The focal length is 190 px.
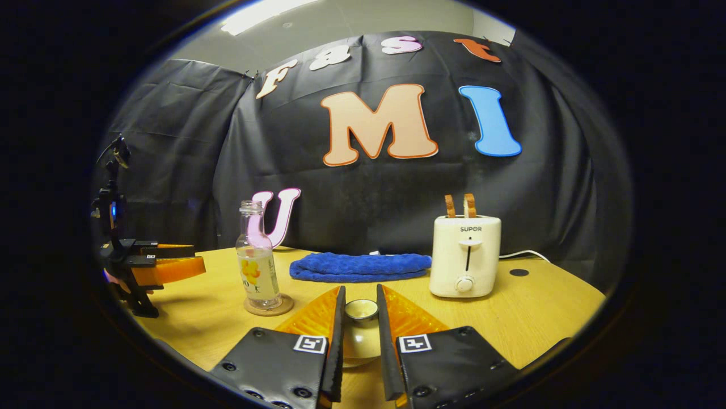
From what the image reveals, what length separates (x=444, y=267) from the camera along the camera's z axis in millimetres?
293

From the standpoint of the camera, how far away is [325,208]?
68.3 cm

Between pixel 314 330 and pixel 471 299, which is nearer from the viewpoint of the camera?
pixel 314 330

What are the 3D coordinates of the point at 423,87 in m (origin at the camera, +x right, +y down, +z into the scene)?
(0.220, -0.511, 0.502)

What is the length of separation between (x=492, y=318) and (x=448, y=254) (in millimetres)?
158

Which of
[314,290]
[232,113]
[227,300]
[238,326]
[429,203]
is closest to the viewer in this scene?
[238,326]

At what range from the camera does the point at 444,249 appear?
0.295 metres

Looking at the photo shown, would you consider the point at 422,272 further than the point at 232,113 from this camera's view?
No

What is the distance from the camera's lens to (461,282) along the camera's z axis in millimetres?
257

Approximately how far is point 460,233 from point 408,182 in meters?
0.325

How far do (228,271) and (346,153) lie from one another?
0.589m

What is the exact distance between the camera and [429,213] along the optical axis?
0.563 metres

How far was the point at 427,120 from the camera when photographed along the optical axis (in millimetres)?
511

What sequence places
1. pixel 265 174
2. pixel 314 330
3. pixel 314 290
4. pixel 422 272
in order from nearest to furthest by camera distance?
1. pixel 314 330
2. pixel 314 290
3. pixel 422 272
4. pixel 265 174

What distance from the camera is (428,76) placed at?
49.0cm

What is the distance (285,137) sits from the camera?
28.41 inches

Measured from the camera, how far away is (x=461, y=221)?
0.905ft

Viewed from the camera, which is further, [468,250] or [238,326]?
[468,250]

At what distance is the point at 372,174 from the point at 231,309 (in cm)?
57.9

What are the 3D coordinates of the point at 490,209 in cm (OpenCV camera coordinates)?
(38.3, 0.2, 45.5)

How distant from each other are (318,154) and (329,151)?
55 mm

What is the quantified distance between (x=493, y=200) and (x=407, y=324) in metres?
0.529

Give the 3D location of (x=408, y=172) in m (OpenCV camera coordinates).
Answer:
(0.142, -0.132, 0.560)
